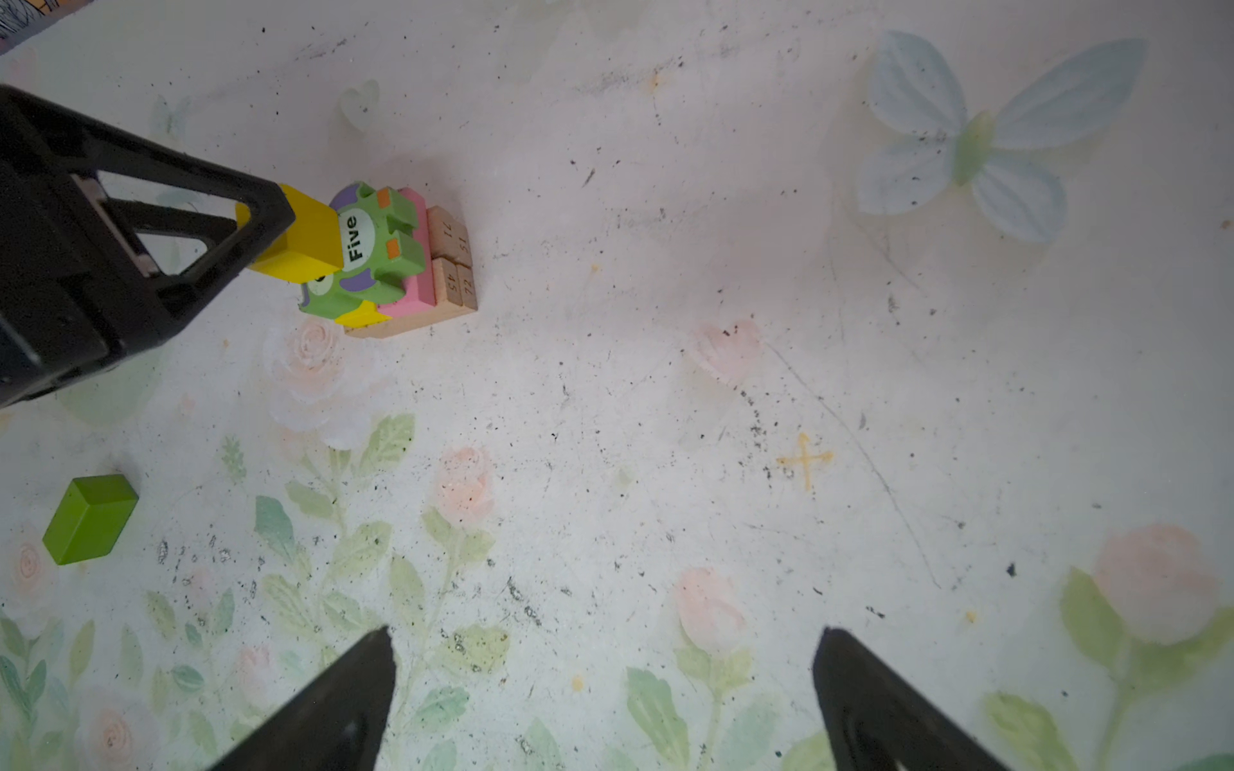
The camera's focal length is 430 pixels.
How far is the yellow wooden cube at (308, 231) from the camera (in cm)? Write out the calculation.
Real span ≈ 3.9 cm
Edges: (291, 282), (319, 202)
Span in pixels = √((319 - 291)² + (282 - 202)²) = 85 px
Distance from the camera = focal length × real span / span in pixels = 430 × 3.9 / 85 = 19.7 cm
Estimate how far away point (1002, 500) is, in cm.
19.5
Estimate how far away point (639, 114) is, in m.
0.244
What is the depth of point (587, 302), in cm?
25.1
